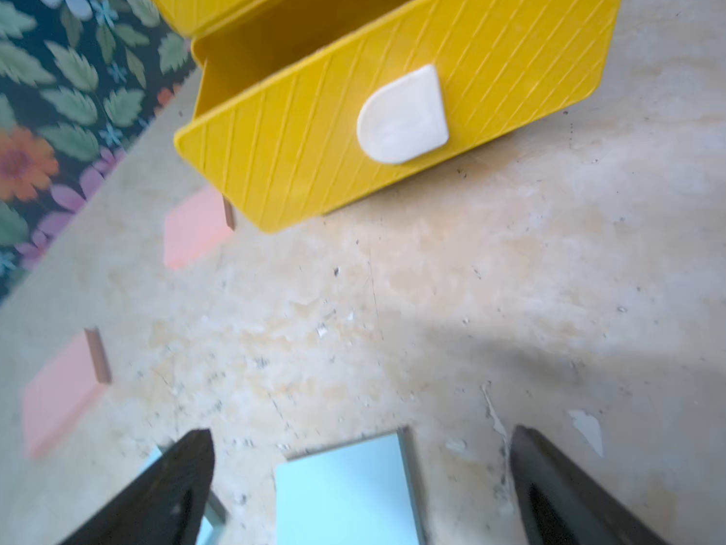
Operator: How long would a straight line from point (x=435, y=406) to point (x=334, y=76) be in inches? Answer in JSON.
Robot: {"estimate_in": 6.6}
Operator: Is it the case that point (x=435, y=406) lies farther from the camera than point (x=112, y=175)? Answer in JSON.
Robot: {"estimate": false}
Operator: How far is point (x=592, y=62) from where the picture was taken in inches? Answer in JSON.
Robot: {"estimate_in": 5.4}
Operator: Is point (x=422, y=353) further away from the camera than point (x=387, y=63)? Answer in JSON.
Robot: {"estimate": true}
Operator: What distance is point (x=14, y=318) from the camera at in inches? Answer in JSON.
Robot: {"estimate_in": 18.3}
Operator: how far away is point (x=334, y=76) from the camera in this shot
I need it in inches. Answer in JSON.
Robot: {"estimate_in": 4.9}
